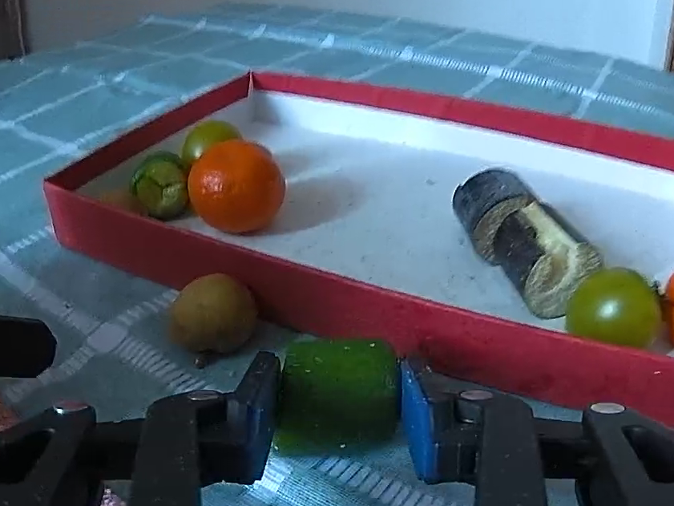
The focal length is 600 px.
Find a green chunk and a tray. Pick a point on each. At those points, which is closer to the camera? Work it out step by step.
Green chunk: pixel (341, 400), depth ≈ 13.4 cm
Tray: pixel (368, 252), depth ≈ 26.1 cm
Depths: 13.4 < 26.1
Answer: green chunk
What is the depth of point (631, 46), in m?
0.828
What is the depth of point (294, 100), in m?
0.383
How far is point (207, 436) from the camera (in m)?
0.091
